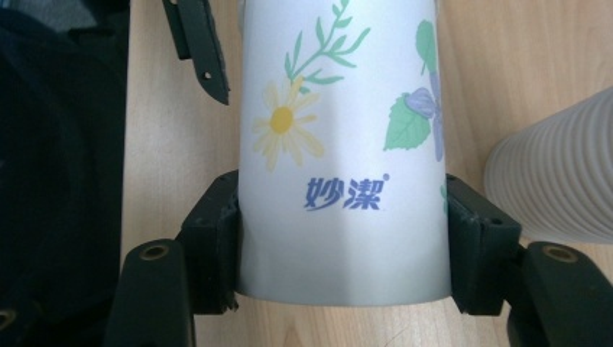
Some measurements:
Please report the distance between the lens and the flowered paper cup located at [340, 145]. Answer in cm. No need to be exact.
approximately 7 centimetres
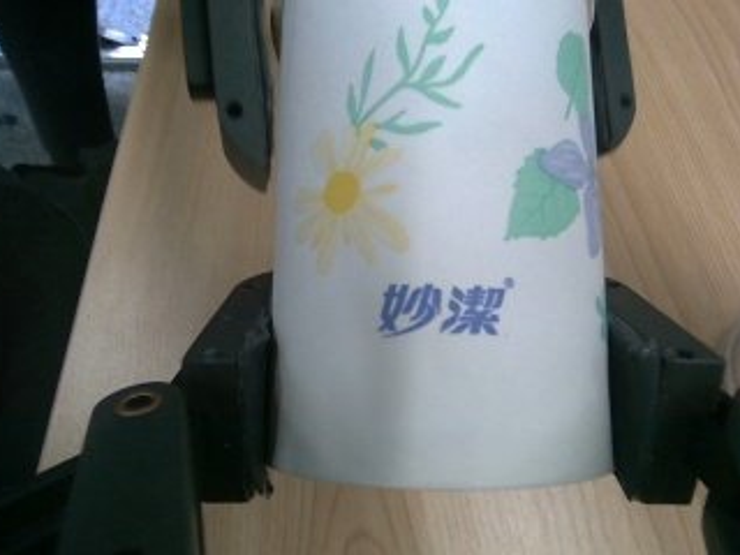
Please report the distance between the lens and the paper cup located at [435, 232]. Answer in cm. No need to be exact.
approximately 7 centimetres
